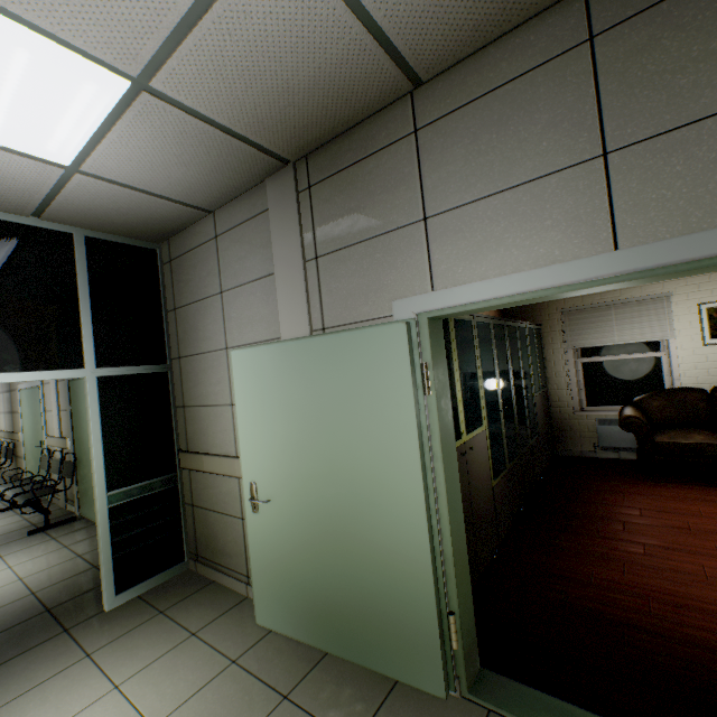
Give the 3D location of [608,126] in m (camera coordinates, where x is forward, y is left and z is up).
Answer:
(1.46, -1.02, 0.95)

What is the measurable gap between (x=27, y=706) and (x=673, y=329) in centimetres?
756

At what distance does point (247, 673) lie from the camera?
224 centimetres

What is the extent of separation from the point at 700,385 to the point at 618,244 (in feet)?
17.0

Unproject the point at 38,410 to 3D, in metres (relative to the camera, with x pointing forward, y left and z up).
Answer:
(6.66, 5.94, -0.97)

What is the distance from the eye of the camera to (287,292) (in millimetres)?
2584

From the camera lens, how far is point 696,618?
230cm

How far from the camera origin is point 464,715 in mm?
1838

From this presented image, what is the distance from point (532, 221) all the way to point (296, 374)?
1.58 meters

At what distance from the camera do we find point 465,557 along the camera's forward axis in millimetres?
2074

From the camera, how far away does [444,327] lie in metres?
2.75

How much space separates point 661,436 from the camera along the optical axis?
449 centimetres

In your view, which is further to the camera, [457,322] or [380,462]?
[457,322]

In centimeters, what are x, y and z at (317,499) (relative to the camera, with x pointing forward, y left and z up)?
(230, 26, -90)

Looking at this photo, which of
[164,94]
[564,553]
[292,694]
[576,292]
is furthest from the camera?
[564,553]

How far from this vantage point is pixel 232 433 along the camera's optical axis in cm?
310

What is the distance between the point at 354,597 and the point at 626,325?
5.56 meters

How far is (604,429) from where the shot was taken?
5566 millimetres

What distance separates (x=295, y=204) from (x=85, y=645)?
355 cm

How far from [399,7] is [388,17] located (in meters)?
0.06

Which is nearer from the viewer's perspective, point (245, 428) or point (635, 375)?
point (245, 428)

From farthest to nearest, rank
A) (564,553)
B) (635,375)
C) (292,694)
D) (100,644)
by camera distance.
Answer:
(635,375) > (564,553) > (100,644) > (292,694)

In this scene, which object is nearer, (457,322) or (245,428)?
(245,428)
